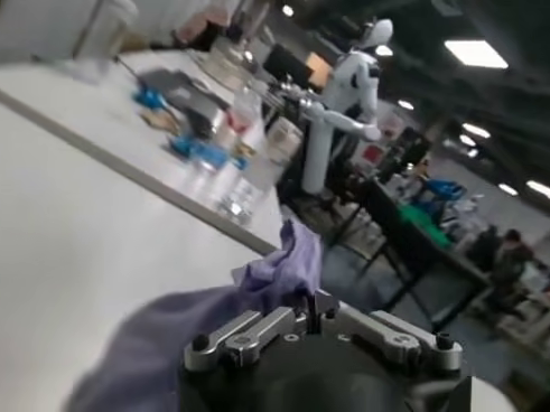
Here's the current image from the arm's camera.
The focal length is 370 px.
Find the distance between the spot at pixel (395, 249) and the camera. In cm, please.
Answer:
263.2 centimeters
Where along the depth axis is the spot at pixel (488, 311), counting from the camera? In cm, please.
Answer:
454.8 centimeters
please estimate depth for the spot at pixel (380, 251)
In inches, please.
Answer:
138.4 inches
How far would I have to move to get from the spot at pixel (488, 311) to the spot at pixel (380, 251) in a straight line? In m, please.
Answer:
2.191 meters
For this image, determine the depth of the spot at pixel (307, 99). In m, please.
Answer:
2.201 meters
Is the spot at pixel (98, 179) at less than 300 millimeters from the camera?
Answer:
no
